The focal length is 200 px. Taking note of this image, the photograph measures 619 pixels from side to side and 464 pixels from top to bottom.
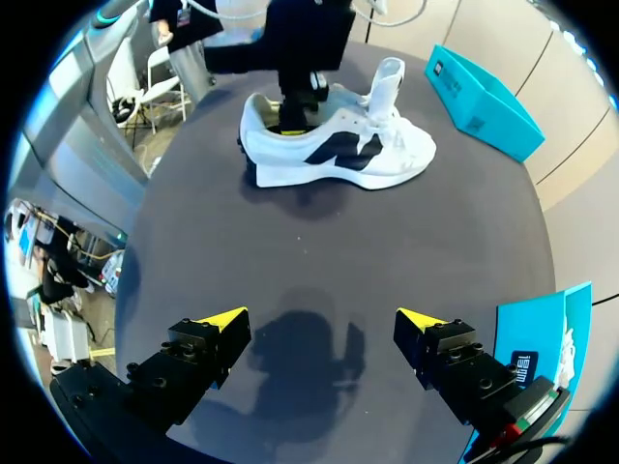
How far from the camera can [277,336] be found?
213 mm

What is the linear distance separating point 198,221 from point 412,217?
30.9 centimetres

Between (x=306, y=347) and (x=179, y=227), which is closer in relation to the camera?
(x=306, y=347)

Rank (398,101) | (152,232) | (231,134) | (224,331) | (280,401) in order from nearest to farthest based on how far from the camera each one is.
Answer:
(224,331) → (280,401) → (152,232) → (231,134) → (398,101)

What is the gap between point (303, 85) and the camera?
0.15m

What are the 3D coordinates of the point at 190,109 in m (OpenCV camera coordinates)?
(-1.317, -1.273, 1.393)

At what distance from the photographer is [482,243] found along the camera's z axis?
0.27 m

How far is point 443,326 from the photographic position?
7.5 cm

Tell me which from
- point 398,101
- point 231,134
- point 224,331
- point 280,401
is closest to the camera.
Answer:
point 224,331

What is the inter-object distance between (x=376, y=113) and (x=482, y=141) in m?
0.42

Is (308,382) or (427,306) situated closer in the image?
(308,382)

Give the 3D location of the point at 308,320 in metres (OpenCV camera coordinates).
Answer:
(-0.017, 0.095, 0.222)

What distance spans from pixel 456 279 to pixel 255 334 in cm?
28.1

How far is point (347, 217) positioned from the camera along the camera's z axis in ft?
0.88

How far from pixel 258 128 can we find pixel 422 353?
0.24 metres

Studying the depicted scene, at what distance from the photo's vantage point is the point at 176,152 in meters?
0.29

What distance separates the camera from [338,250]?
252mm

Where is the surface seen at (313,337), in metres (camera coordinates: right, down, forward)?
(-0.011, 0.116, 0.216)

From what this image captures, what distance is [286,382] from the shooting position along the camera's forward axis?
19.4 centimetres

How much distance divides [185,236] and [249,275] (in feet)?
0.39

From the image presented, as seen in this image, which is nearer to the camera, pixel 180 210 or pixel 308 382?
pixel 308 382

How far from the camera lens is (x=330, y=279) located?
0.786 feet

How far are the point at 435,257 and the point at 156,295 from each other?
0.41m
